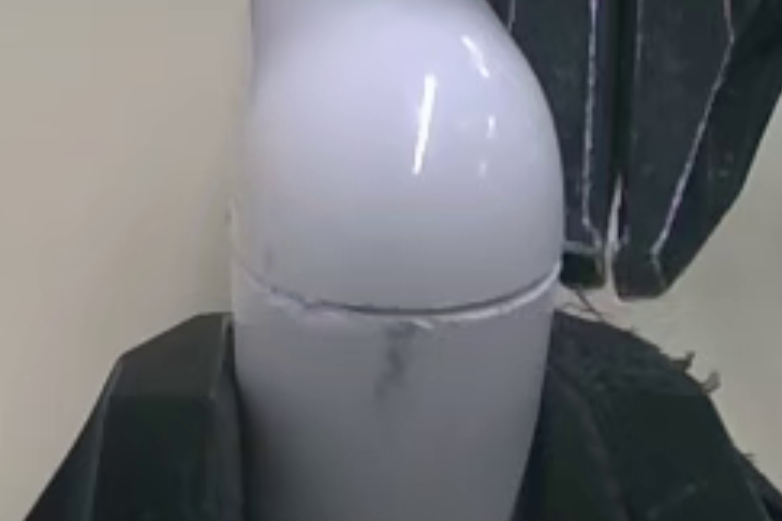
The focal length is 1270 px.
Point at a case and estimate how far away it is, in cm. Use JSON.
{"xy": [391, 310], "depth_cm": 7.2}
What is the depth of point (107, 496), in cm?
6.9
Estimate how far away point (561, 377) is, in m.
0.078
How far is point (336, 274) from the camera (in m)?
0.071
